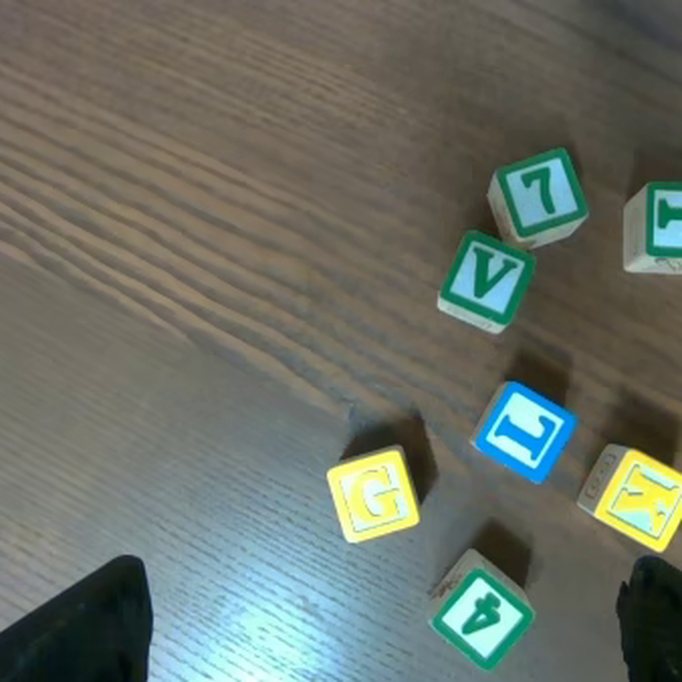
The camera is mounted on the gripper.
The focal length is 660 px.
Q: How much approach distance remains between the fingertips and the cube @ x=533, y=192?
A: 7.5 inches
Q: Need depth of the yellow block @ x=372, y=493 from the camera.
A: 10.0 inches
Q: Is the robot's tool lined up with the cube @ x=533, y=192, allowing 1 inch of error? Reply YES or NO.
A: NO
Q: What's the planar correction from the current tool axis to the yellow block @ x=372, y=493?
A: Left: 0.1 inches, down: 3.4 inches
